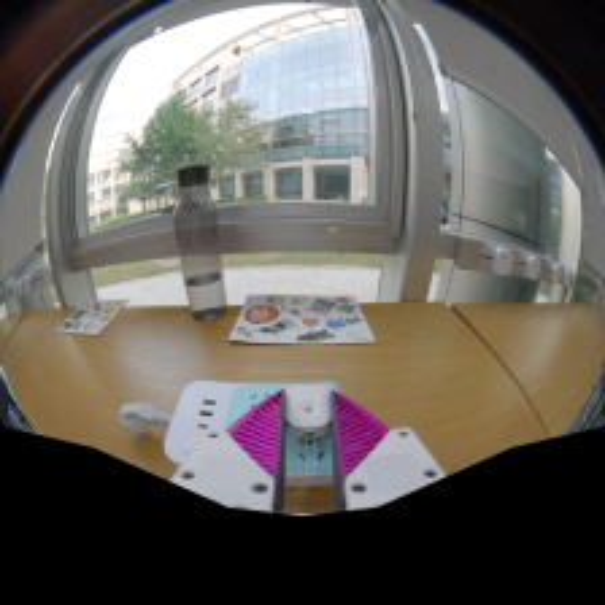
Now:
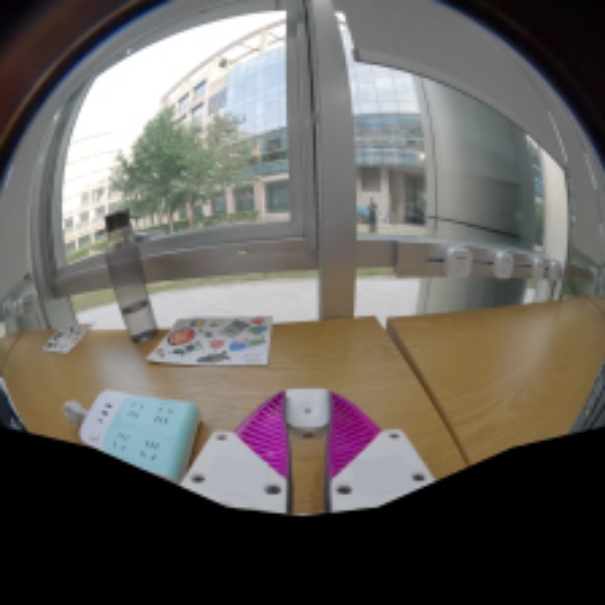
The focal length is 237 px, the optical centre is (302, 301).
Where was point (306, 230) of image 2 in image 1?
[391, 217]
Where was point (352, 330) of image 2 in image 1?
[432, 312]
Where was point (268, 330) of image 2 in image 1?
[358, 309]
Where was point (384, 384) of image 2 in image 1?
[474, 358]
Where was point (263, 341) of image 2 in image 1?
[359, 320]
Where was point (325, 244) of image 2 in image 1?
[414, 231]
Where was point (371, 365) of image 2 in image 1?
[459, 343]
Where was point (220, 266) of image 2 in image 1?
[302, 241]
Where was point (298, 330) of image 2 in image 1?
[385, 311]
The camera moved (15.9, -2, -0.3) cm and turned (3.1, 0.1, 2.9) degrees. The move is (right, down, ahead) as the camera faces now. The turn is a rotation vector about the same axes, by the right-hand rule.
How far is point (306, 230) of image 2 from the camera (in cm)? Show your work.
Same point in image 1: (391, 217)
Lens distortion: too large to triangulate
Depth by eye ≈ 43.5 cm
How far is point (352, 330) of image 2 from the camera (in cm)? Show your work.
Same point in image 1: (432, 312)
Lens distortion: too large to triangulate
Depth by eye ≈ 40.7 cm
